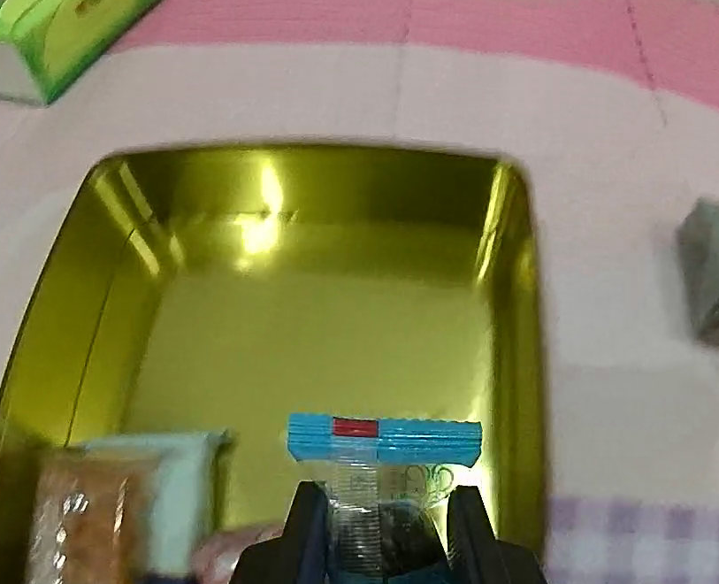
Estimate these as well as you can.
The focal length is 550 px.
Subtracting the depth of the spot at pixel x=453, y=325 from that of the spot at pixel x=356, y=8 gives 12.2 cm.
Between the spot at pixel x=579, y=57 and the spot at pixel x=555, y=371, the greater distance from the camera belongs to the spot at pixel x=579, y=57.
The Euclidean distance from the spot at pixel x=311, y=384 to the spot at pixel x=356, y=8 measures 26.3 cm.
